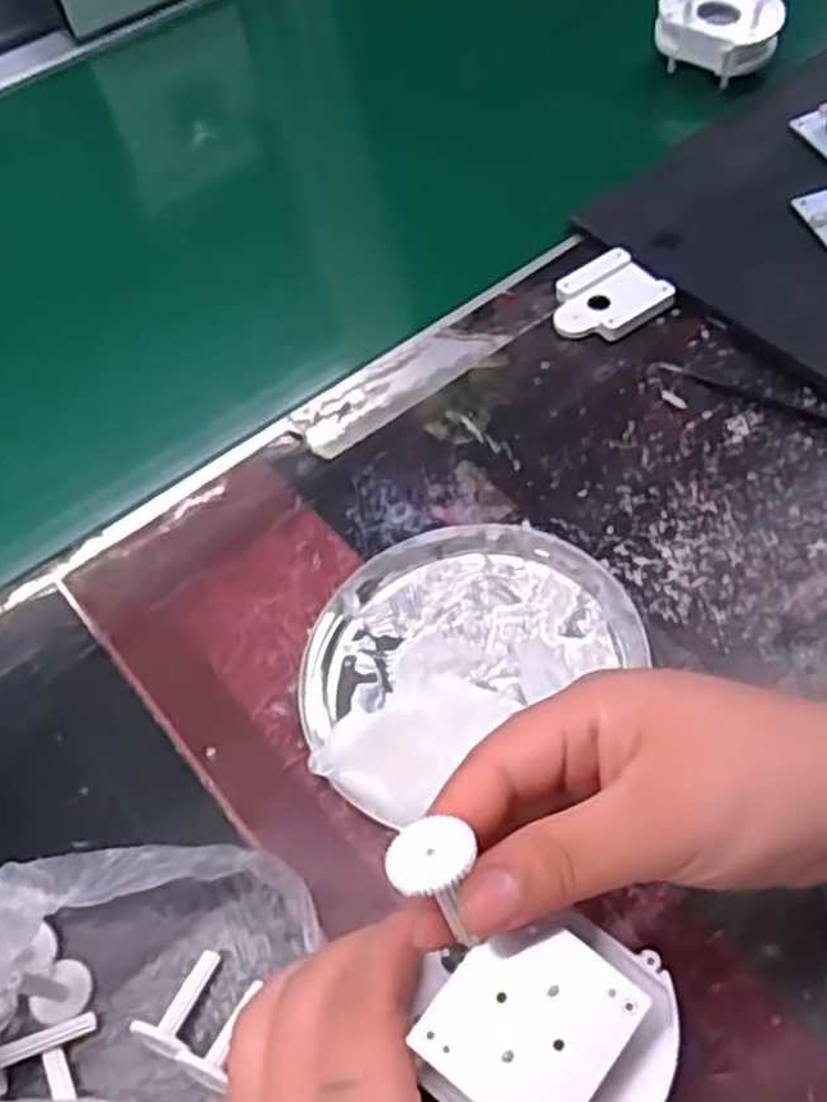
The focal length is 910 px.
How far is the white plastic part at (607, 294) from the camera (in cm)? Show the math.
Endpoints: (557, 333), (653, 276)
Real span ≈ 5.5 cm
Apparent span = sqrt((653 - 557)^2 + (333 - 276)^2) = 112 px
Distance = focal length * real span / apparent span = 910 * 5.5 / 112 = 44.7 cm
